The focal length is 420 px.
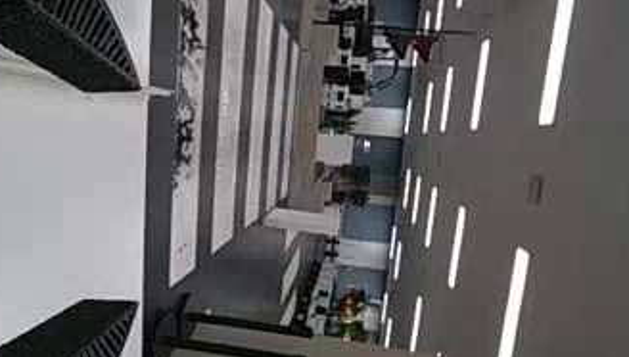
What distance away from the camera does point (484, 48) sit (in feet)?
20.205

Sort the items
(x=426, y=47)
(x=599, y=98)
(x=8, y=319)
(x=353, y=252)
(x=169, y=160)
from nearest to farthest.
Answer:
(x=8, y=319), (x=169, y=160), (x=599, y=98), (x=426, y=47), (x=353, y=252)

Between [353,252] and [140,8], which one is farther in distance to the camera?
[353,252]

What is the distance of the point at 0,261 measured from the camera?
0.374 metres

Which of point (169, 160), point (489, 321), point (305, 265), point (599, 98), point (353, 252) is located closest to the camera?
point (169, 160)

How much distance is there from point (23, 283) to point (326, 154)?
8.547 metres

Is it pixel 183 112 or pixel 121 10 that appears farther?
pixel 183 112

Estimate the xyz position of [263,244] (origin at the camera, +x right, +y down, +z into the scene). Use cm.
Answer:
(-63.9, 82.6, 512.6)

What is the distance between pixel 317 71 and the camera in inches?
300.71

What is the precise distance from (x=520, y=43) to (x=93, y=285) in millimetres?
5304

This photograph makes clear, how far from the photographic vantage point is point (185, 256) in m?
2.678

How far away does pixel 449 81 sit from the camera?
8.346 m

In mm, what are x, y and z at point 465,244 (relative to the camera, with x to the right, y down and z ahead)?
(2132, 950, 6042)

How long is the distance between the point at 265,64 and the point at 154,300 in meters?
2.826

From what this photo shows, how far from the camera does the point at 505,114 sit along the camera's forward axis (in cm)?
505.9

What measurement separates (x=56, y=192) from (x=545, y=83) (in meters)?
4.322

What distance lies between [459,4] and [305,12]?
3668 mm

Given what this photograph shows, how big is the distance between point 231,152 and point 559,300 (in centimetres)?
281.2

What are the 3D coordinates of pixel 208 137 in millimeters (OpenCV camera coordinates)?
(-752, -289, 2898)

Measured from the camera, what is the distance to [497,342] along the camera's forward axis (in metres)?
4.335

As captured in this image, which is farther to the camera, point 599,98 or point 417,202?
point 417,202

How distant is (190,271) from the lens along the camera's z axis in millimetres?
2803

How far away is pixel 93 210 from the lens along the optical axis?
0.509m
